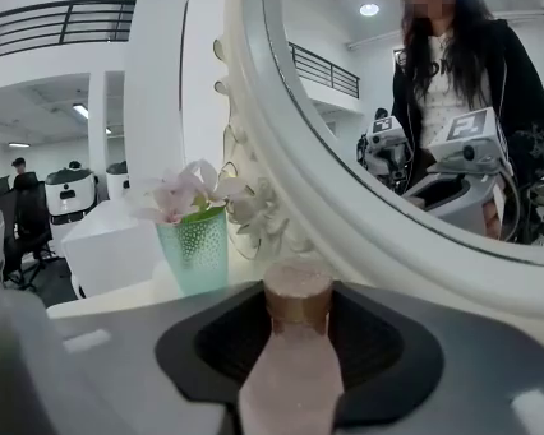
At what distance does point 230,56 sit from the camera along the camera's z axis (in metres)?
0.171

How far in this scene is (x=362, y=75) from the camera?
11.537 feet

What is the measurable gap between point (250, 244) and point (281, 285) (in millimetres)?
129

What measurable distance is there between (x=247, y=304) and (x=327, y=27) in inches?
199.73

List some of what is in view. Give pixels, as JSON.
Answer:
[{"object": "small pink container", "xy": [290, 373]}]

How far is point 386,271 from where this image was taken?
95 mm

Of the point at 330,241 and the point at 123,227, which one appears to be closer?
the point at 330,241

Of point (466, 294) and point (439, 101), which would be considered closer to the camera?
point (466, 294)

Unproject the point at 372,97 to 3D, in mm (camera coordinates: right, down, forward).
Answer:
(2332, -2806, 3589)

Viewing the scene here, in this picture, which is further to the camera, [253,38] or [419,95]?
[419,95]

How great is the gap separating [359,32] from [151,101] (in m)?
5.090

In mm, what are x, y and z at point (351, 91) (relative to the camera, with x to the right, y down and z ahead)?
(1883, -3038, 3756)

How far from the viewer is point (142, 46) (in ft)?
1.885

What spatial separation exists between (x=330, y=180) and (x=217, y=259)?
141 mm

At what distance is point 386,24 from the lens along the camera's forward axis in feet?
7.966

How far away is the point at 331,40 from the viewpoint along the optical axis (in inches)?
118.93

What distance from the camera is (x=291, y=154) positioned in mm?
133

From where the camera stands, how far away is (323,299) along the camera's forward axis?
0.096 m
